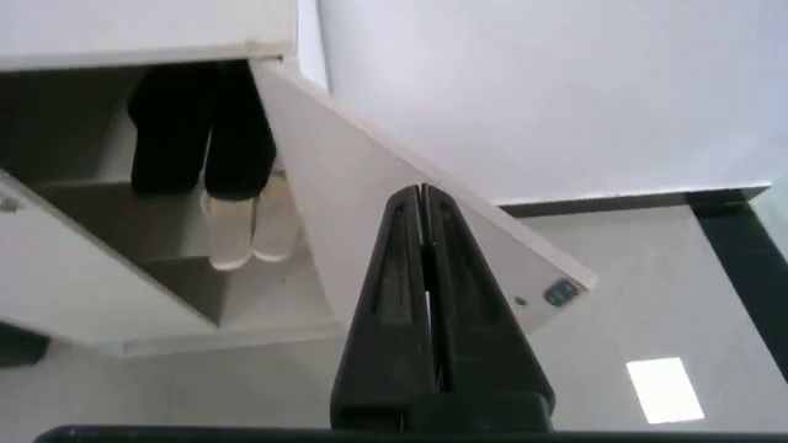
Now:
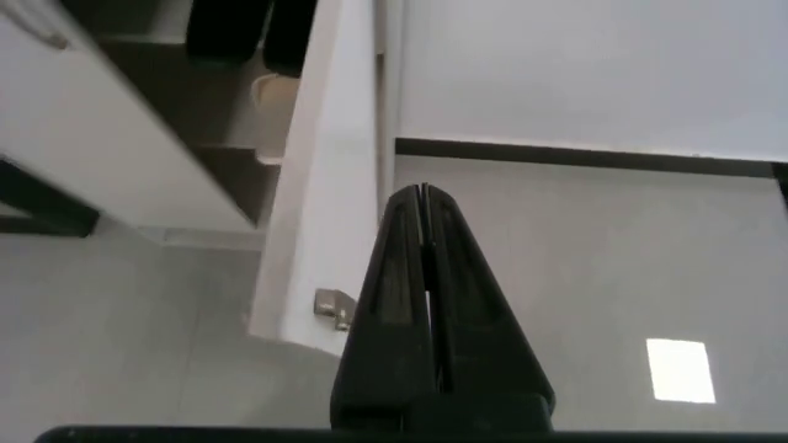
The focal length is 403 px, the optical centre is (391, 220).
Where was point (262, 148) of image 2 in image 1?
[216, 255]
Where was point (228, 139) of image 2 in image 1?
[179, 253]
